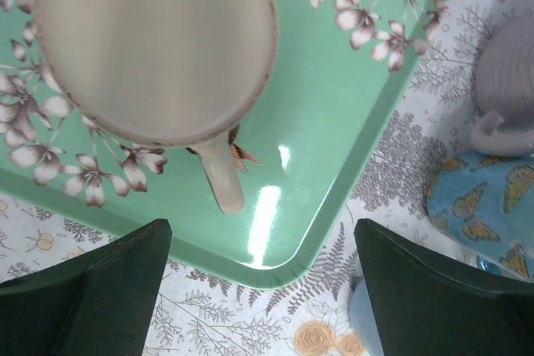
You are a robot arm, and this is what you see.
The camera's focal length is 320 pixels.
How far apart sideways are the gripper tips and the mug located at [162, 63], and in what direction?

left by 4.2 centimeters

Still short of the mug located at [162, 63] after the jaws advance 2 centimeters straight ahead?

yep

